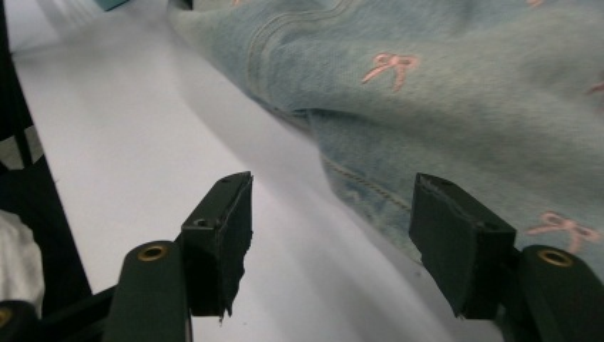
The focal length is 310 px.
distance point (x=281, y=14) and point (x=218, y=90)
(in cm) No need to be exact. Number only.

7

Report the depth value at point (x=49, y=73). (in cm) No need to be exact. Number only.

29

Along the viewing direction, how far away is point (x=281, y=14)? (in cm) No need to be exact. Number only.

19

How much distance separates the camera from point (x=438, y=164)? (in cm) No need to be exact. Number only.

14

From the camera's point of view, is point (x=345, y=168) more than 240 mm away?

no

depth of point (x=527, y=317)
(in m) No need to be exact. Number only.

0.06

